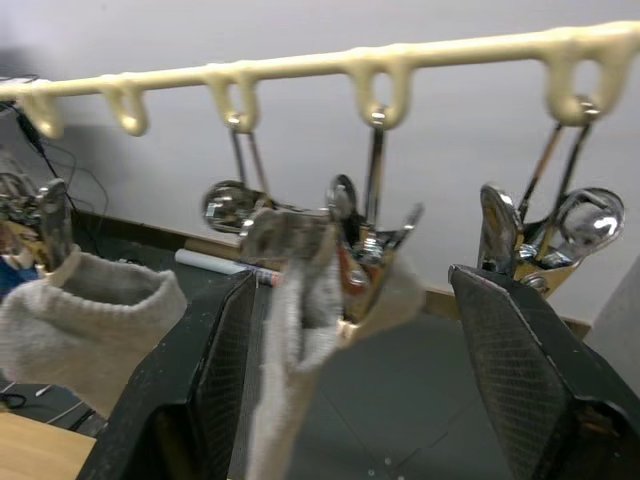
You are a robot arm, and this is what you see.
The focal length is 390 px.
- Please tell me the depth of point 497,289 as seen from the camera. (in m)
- 0.083 metres
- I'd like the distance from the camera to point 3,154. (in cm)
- 16.8 centimetres
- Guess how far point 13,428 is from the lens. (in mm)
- 290 millimetres
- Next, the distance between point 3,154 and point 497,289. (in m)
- 0.201 metres
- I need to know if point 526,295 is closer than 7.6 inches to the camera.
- yes
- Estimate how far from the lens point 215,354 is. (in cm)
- 7.0 centimetres
